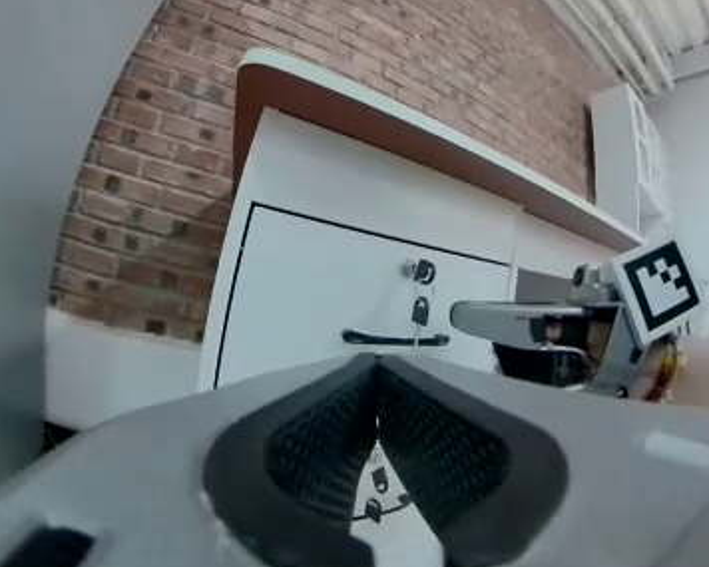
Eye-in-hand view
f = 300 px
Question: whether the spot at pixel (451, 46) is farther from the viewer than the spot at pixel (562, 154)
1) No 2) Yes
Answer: 1

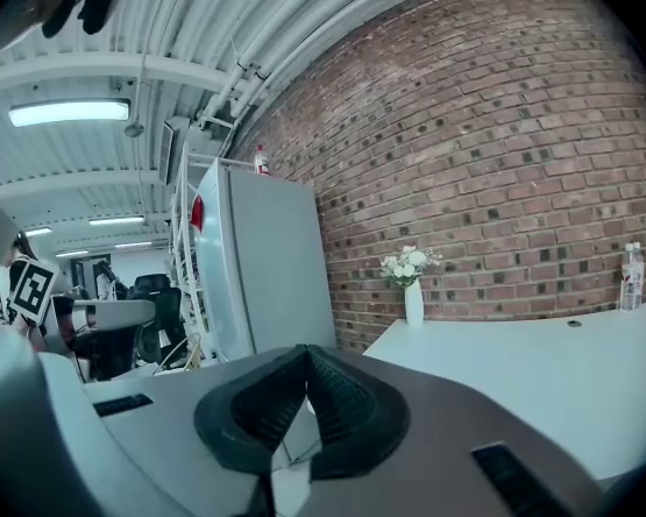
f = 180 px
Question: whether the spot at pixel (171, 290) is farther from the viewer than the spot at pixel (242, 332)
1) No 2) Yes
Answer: 2

